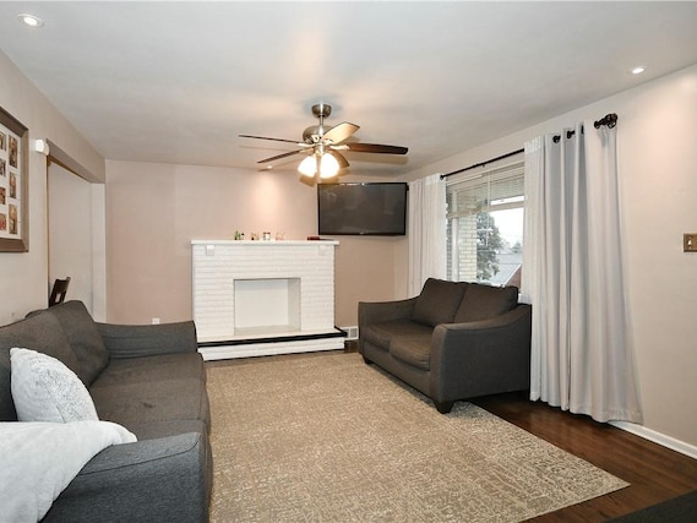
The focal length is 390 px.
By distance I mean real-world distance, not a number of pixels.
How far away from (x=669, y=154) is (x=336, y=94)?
2211mm

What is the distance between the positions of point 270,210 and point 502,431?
387 cm

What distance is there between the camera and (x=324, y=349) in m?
4.99

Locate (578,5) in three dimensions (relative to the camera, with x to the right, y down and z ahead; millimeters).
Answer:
(1056, -1178, 1849)

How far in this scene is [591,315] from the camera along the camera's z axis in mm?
2964

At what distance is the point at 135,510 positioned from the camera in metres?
1.12

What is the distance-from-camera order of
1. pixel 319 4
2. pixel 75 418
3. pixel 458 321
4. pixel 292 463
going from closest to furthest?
pixel 75 418 → pixel 319 4 → pixel 292 463 → pixel 458 321

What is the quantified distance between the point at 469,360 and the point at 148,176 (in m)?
4.24

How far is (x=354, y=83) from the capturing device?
2.64 m

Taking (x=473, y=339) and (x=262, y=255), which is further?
(x=262, y=255)

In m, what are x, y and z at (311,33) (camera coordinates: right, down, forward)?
(-0.19, -1.18, 2.02)

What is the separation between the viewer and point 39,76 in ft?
7.87

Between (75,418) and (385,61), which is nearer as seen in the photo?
(75,418)

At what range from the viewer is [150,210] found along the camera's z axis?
15.7 feet

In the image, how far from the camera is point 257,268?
5.02 metres

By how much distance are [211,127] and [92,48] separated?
4.63 ft

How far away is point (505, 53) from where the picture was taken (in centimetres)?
228

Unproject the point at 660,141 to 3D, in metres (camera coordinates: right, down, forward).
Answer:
(2.03, -0.78, 2.64)

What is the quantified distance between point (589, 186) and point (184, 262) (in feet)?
14.5

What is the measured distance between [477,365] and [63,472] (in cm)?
274

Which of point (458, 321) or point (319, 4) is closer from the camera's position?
point (319, 4)

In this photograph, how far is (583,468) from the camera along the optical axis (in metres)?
2.28

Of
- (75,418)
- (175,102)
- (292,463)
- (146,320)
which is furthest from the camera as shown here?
(146,320)
